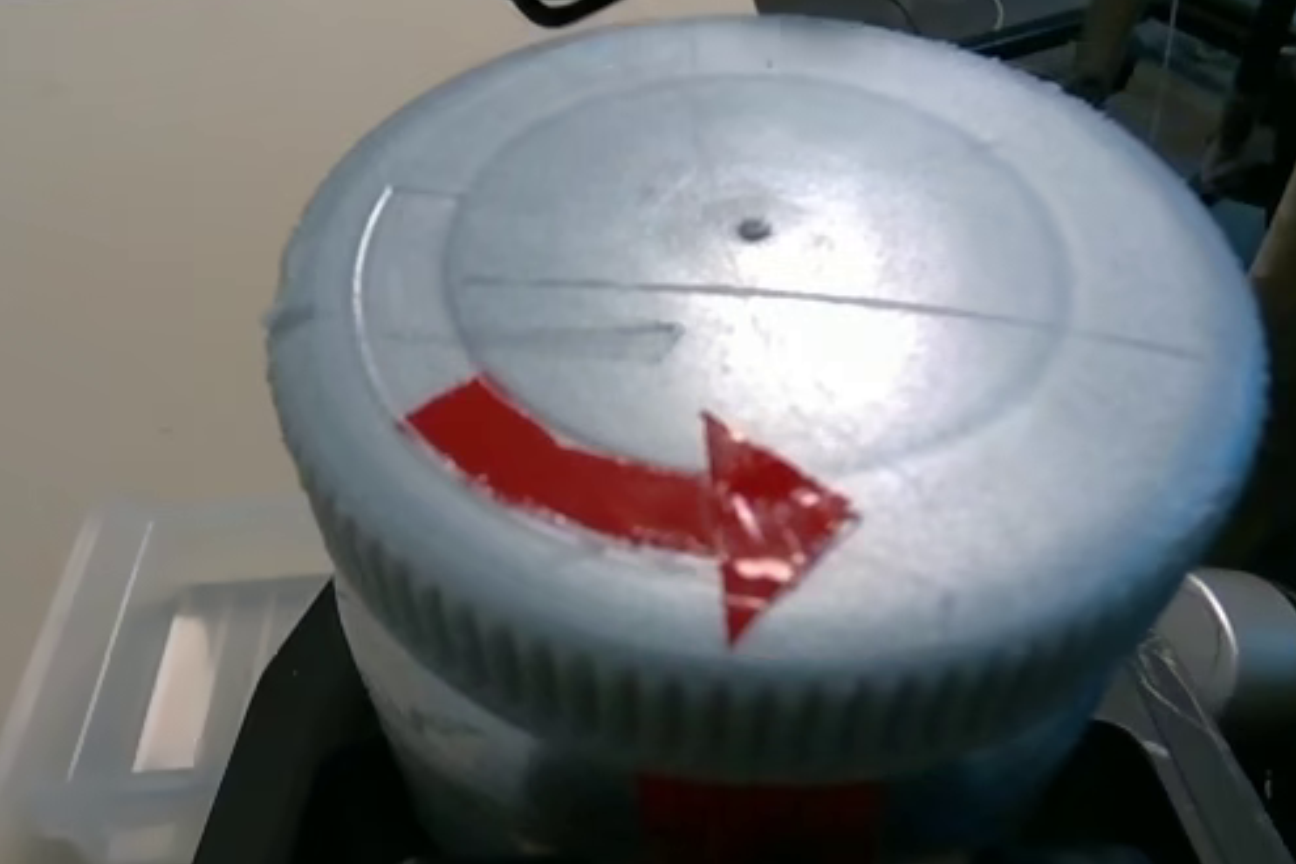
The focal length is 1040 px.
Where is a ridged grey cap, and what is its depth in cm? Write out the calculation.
Pixel: (773, 386)
Endpoints: (276, 399), (1260, 399)
Span in the image = 1260 − 276 = 984 px
True span ≈ 6.2 cm
Distance from the camera = focal length × true span ÷ span in the image = 1040 × 6.2 ÷ 984 = 6.6 cm
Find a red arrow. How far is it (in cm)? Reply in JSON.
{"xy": [755, 517], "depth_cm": 5.7}
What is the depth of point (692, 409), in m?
0.061
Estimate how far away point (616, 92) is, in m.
0.080
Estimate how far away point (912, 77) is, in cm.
8.1
